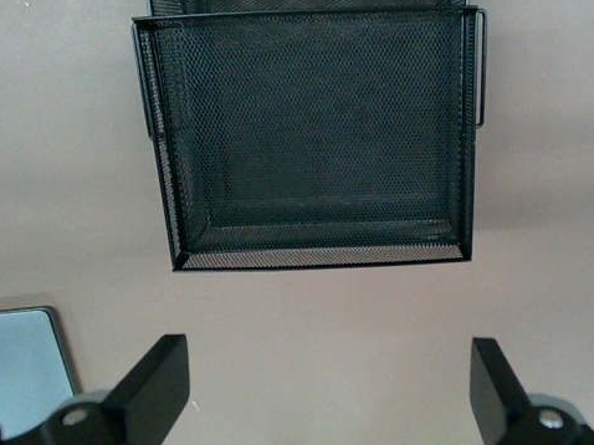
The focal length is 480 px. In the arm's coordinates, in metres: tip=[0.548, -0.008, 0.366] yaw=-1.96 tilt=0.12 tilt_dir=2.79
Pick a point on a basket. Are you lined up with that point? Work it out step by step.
Basket: at (315, 132)
Going straight down, the gripper lands at: (350, 153)
Gap right in the picture ≈ -0.036 m
Gap up in the picture ≈ 0.022 m
Picture right, in the arm's axes = (cos(yaw), sin(yaw)) = (cos(-1.96), sin(-1.96)) = (-0.379, -0.925)
Picture up, in the arm's axes = (-sin(yaw), cos(yaw)) = (0.925, -0.379)
Move = gap right × picture right + gap up × picture up = -0.036 × (-0.379, -0.925) + 0.022 × (0.925, -0.379) = (0.034, 0.025) m
New position = tip + move = (0.548, -0.008) + (0.034, 0.025) = (0.582, 0.017) m
Distance to move = √(0.034² + 0.025²) = 0.042 m
Lined up (within 0.02 m)? 0.042 ≥ 0.02, so no
